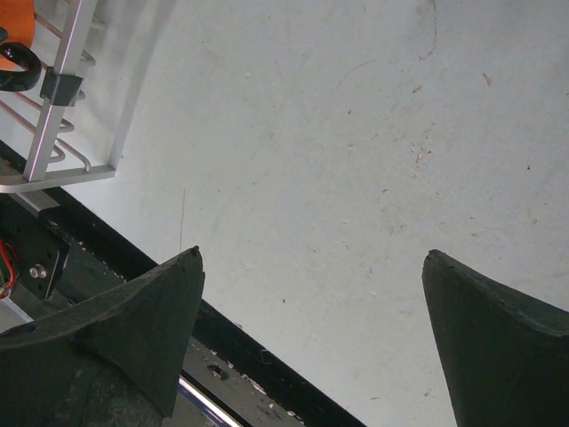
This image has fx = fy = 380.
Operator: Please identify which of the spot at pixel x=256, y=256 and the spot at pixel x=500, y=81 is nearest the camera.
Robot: the spot at pixel x=500, y=81
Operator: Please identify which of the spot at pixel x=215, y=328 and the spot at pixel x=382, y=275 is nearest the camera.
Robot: the spot at pixel x=382, y=275
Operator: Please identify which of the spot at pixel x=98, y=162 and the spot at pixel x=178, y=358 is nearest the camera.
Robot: the spot at pixel x=178, y=358
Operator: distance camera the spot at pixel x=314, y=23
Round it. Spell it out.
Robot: twenty-three centimetres
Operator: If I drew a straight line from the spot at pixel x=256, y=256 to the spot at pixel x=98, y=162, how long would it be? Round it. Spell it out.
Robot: sixteen centimetres
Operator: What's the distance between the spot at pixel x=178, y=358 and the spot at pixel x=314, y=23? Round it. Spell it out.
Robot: twenty centimetres
